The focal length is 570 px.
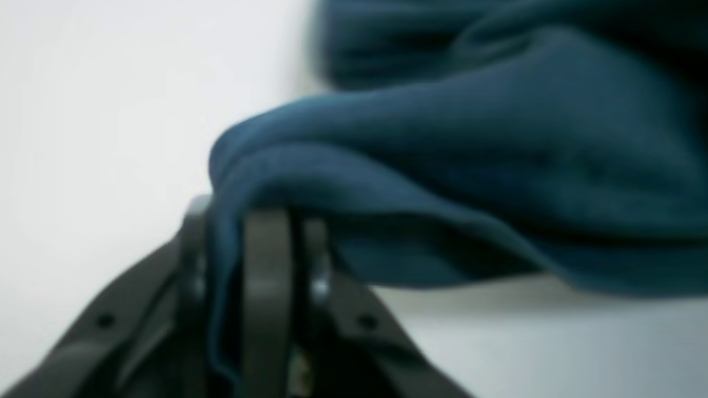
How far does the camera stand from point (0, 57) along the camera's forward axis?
14.98 inches

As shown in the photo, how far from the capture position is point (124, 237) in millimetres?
289

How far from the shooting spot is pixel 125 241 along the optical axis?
0.943ft

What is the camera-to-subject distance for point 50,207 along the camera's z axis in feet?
1.035
